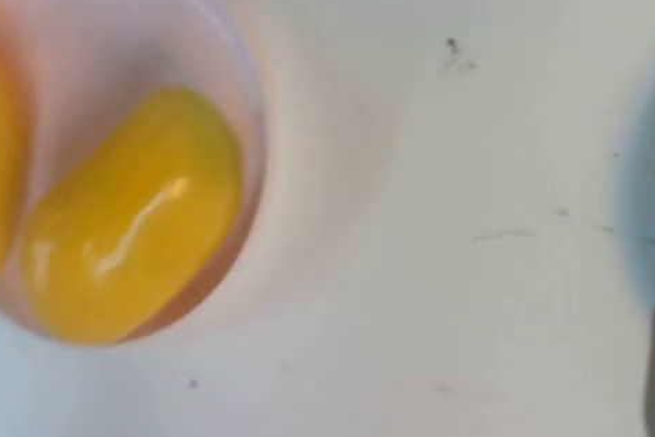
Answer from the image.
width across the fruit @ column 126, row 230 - 6.2 centimetres.
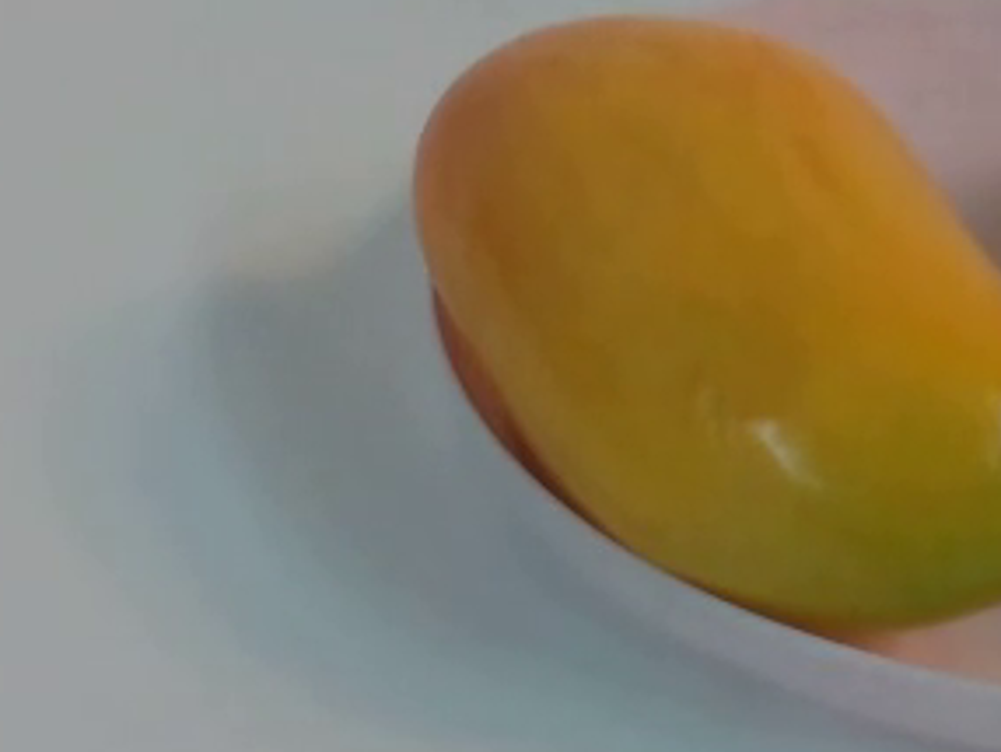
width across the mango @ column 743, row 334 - 6.3 centimetres.
